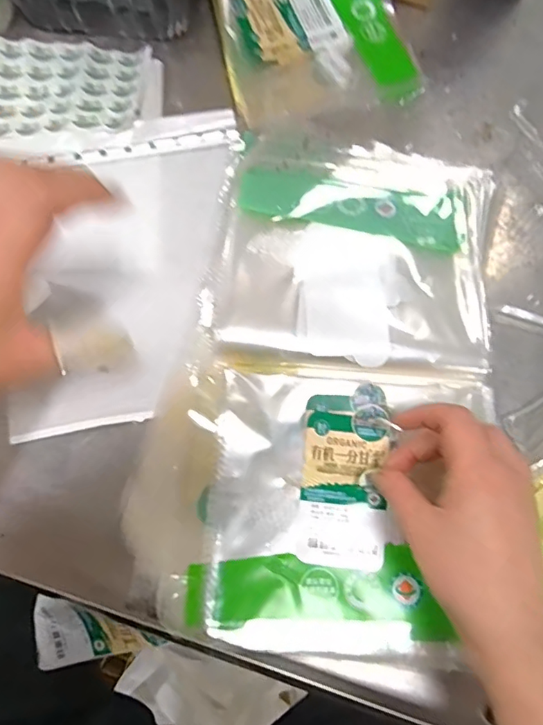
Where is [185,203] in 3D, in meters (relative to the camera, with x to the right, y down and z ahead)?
(-0.071, -0.132, 0.431)

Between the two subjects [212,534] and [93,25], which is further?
[93,25]

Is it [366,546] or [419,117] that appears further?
[419,117]

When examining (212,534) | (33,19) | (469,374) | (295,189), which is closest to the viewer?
(212,534)

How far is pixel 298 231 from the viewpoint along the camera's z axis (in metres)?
0.406

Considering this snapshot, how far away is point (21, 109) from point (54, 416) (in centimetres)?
27.6

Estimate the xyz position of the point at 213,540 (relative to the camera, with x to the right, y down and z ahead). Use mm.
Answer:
(-39, 119, 347)

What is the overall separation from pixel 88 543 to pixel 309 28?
0.499 meters

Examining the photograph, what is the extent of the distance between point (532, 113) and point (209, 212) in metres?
0.310

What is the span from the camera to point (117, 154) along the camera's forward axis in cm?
43.6

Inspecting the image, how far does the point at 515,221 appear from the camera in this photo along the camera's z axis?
446mm

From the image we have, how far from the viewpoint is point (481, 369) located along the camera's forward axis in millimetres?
383

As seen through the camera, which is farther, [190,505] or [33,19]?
[33,19]

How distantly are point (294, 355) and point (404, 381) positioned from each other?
0.084 meters

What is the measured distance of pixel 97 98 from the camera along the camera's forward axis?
0.449m

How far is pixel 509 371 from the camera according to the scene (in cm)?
40.8

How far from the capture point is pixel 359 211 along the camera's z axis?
0.419m

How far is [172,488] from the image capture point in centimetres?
35.4

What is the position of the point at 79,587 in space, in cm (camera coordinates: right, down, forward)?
(-12.6, 14.8, 34.1)

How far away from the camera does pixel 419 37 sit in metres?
0.514

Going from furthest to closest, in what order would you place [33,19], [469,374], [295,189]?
[33,19] → [295,189] → [469,374]

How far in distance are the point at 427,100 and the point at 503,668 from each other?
0.463 m

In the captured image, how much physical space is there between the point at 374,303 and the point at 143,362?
0.179 meters
